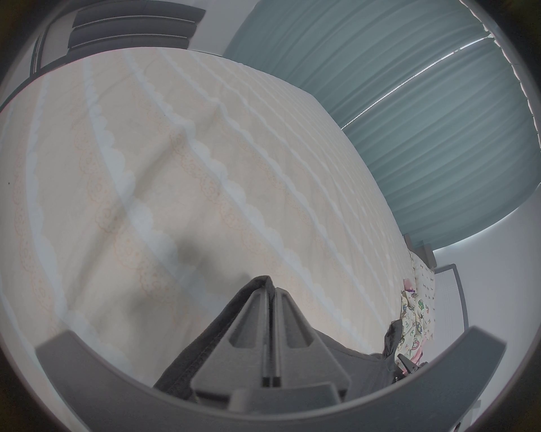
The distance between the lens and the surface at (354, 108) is 100.1 cm.
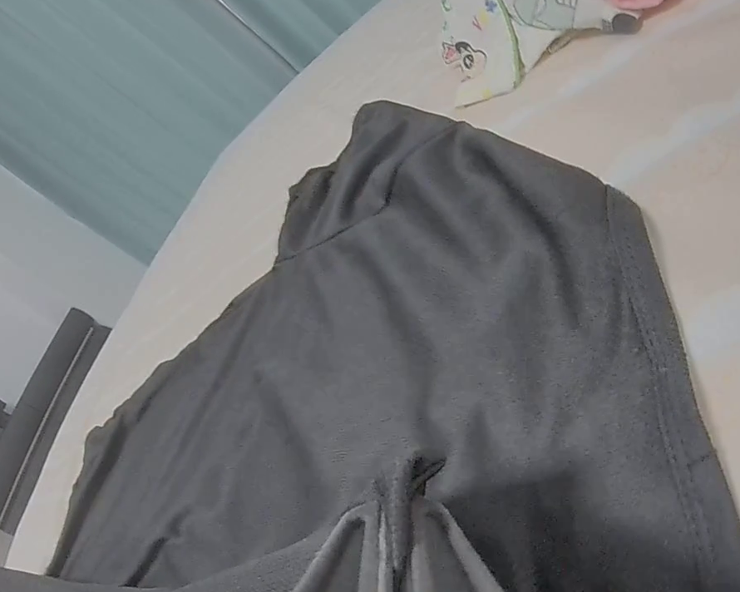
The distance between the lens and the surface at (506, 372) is 13.5 cm.
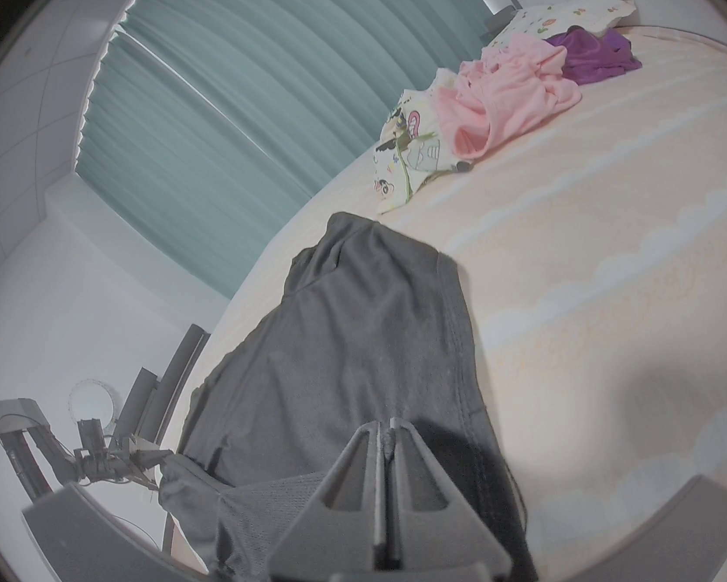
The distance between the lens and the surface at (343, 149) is 140.1 cm.
